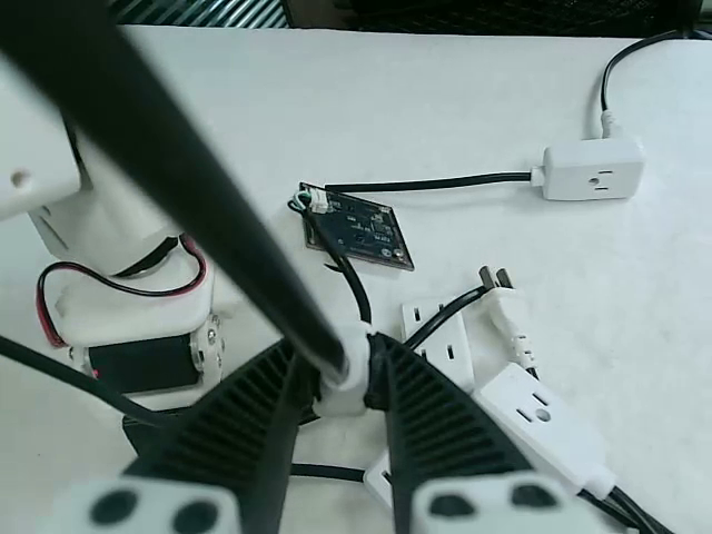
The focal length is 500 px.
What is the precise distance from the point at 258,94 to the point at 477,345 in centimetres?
28.3

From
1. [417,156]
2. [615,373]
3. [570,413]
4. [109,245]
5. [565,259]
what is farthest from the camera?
[417,156]

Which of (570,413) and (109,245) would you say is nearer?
(109,245)

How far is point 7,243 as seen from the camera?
1.093 ft

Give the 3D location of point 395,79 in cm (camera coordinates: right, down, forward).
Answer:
(2.1, -14.3, 38.3)

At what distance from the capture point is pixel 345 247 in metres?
0.28

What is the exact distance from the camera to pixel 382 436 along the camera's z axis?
8.85 inches

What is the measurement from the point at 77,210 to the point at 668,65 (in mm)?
360

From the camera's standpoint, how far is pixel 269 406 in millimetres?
97

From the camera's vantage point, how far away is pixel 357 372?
4.57 inches

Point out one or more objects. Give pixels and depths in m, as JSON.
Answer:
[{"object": "loose plug", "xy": [511, 320], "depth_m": 0.235}, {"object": "single socket", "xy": [590, 171], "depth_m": 0.268}]

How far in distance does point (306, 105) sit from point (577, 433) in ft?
0.98

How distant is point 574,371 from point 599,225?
3.43 inches

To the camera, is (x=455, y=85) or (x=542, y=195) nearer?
(x=542, y=195)

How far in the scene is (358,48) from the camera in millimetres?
419

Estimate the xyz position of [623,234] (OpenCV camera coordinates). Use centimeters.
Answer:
(13.3, -1.7, 26.2)

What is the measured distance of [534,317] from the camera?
24.5 centimetres

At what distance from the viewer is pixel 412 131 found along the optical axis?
34.4 centimetres
